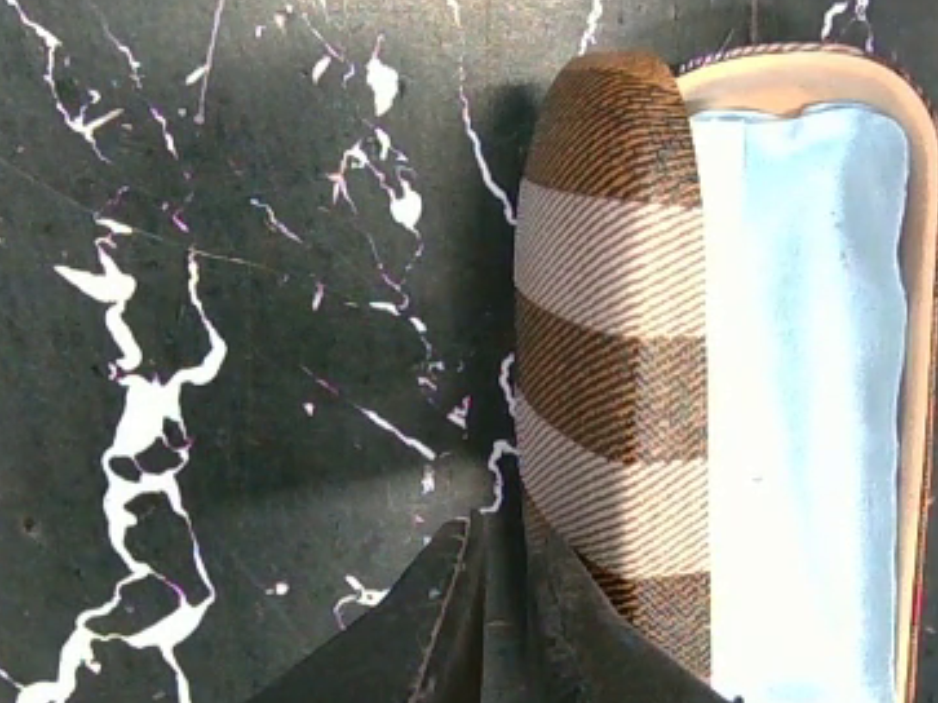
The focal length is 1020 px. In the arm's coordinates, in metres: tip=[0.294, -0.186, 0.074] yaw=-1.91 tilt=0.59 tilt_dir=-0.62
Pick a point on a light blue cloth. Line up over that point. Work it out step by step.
Light blue cloth: at (807, 189)
Spot straight below the gripper: (457, 423)
Offset right in the picture: about 0.063 m
Offset up in the picture: about 0.047 m
Picture right, in the arm's axes = (cos(yaw), sin(yaw)) = (cos(-1.91), sin(-1.91)) = (-0.333, -0.943)
Picture up, in the arm's axes = (-sin(yaw), cos(yaw)) = (0.943, -0.333)
Move = offset right * picture right + offset up * picture up = 0.063 * (-0.333, -0.943) + 0.047 * (0.943, -0.333) = (0.023, -0.075) m
New position = tip + move = (0.294, -0.186) + (0.023, -0.075) = (0.317, -0.261) m
Distance to move = sqrt(0.023^2 + (-0.075)^2) = 0.078 m
Lined up to begin with (within 0.02 m)? 0.078 >= 0.02, so no
